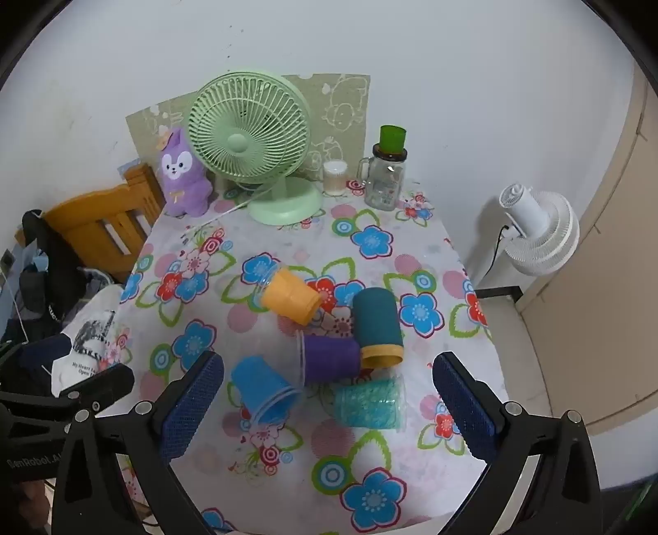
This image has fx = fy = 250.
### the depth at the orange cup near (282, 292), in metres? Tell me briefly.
The distance between the lens and the orange cup near (282, 292) is 0.353 metres.

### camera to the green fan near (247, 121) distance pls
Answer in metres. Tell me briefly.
Looking through the camera, the green fan near (247, 121) is about 0.300 metres away.

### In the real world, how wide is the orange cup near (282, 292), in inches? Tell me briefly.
A grasp on the orange cup near (282, 292) requires a jaw opening of about 2.4 inches.

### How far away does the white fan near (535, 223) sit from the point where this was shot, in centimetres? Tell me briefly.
The white fan near (535, 223) sits 52.7 centimetres from the camera.

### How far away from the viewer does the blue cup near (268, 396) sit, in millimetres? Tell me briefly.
The depth of the blue cup near (268, 396) is 259 millimetres.

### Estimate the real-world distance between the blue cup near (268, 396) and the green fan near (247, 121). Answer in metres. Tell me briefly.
distance from the blue cup near (268, 396) to the green fan near (247, 121) is roughly 0.366 metres

